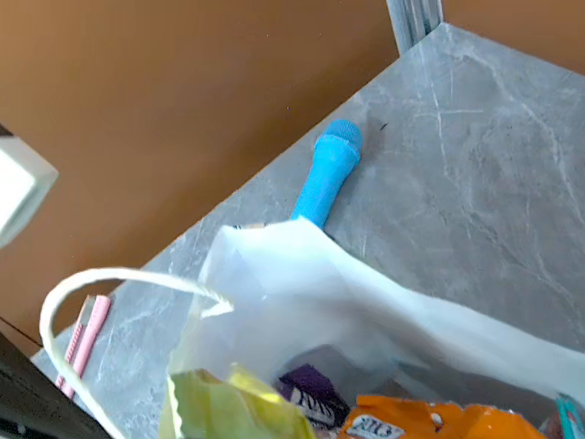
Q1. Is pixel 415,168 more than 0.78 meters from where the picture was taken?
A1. Nope.

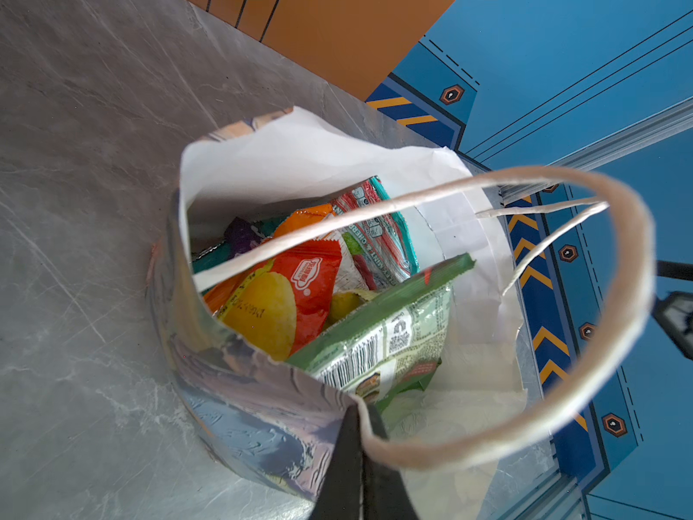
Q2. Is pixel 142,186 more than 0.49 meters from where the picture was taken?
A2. Nope.

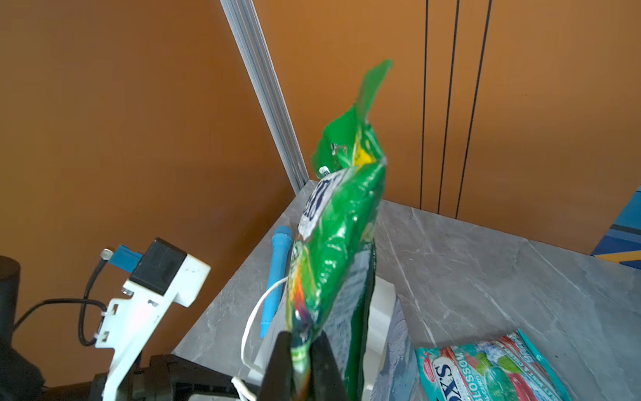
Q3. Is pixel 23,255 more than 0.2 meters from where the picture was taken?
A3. Yep.

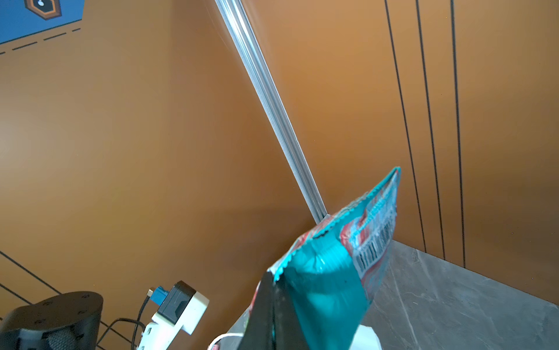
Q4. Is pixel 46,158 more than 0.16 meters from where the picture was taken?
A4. Yep.

